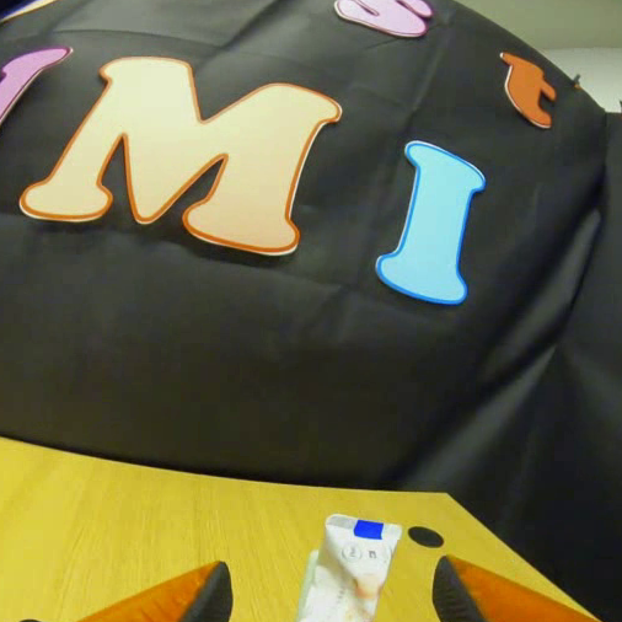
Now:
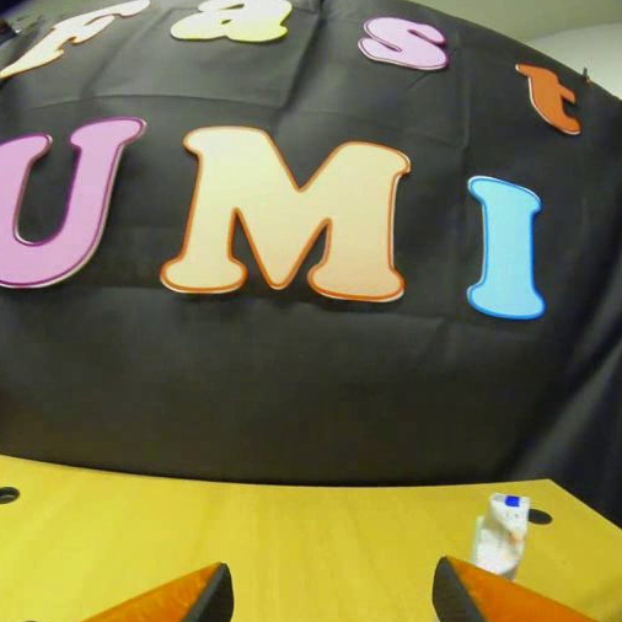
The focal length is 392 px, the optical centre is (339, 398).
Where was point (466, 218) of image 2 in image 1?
[394, 181]
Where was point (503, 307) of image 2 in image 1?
[416, 285]
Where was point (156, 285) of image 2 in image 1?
[16, 210]
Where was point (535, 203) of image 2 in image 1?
[478, 181]
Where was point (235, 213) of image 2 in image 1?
[121, 138]
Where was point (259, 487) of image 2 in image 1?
[96, 463]
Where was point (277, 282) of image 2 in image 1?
[144, 215]
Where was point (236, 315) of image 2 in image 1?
[93, 251]
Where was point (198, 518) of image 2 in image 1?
[14, 486]
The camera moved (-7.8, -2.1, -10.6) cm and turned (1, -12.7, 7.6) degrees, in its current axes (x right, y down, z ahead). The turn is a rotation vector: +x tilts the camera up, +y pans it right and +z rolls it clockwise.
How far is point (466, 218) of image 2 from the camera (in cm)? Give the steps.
Match in image 1: (394, 181)
Lens distortion: too large to triangulate
Depth ≈ 57.9 cm
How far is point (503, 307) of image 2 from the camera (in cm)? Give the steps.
Match in image 1: (416, 285)
Lens distortion: too large to triangulate
Depth ≈ 65.0 cm
